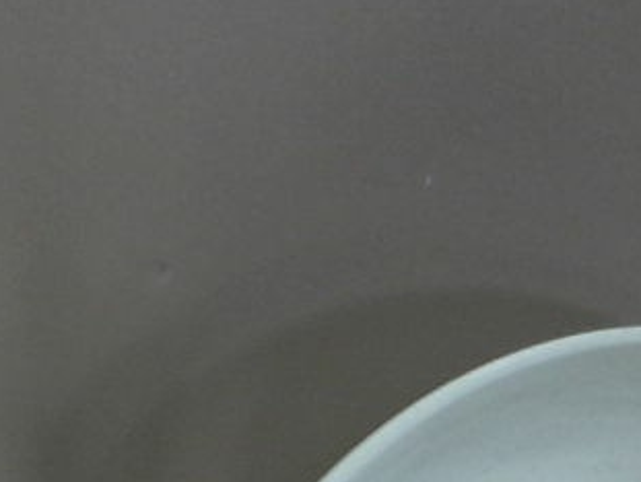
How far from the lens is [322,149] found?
0.175 meters

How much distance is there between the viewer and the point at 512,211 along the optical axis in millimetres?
189

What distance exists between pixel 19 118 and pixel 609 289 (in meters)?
0.116

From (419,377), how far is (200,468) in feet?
0.144

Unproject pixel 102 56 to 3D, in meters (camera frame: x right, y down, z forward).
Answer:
(-0.037, -0.031, 0.161)

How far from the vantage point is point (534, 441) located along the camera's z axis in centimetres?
17.3

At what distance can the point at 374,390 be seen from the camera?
17.6 centimetres

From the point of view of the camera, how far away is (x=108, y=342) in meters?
0.159

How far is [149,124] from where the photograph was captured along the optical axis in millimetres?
163

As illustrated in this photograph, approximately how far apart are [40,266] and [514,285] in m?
0.089

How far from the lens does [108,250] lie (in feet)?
0.522

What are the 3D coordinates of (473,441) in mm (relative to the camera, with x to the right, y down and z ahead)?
(26, 34, 168)

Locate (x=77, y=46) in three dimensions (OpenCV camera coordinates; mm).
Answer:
(-41, -33, 159)

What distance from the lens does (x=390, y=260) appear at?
179mm

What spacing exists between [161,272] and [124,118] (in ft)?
0.089

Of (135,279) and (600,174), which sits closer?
(135,279)

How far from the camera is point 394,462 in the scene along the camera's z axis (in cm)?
16.1

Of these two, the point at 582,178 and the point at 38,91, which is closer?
the point at 38,91

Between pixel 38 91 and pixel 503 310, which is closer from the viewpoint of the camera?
pixel 38 91

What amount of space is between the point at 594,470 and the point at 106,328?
0.091m

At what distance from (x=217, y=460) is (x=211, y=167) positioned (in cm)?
5.1
